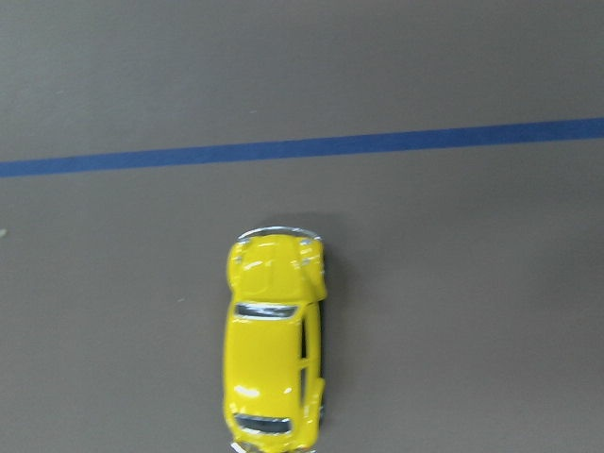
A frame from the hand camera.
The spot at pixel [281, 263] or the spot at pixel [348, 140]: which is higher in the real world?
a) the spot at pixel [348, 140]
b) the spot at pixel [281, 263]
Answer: b
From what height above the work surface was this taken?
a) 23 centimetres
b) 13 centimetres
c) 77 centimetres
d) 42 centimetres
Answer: a
